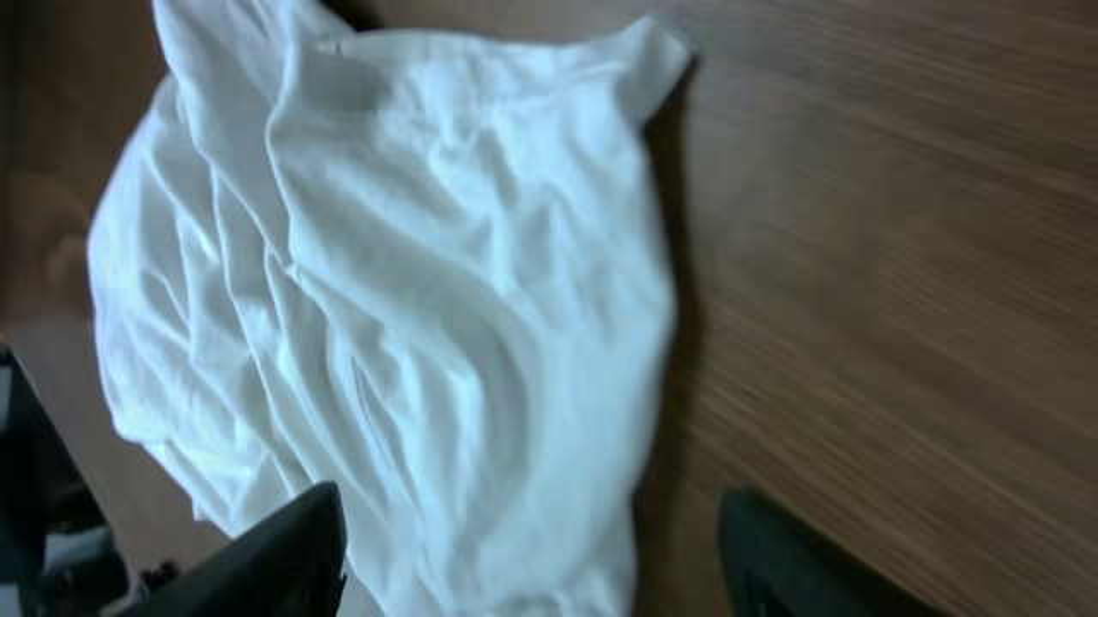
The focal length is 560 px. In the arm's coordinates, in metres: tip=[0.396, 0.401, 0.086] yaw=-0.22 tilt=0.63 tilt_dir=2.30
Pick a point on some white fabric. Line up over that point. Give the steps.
White fabric: pixel (383, 280)
Spot straight below the gripper: (694, 399)
Offset right in the image ≈ -0.110 m
Offset up in the image ≈ 0.035 m
Image right, in the arm's axes = (cos(yaw), sin(yaw)) = (cos(-0.22), sin(-0.22)) = (0.976, -0.218)
Image up, in the arm's axes = (-sin(yaw), cos(yaw)) = (0.218, 0.976)
Move = offset right * image right + offset up * image up = -0.110 * (0.976, -0.218) + 0.035 * (0.218, 0.976) = (-0.100, 0.058) m
Goal = tip + move = (0.396, 0.401) + (-0.100, 0.058) = (0.296, 0.459) m
Length of the move = sqrt((-0.100)^2 + 0.058^2) = 0.116 m
Already lined up (within 0.02 m)? 0.116 >= 0.02, so no
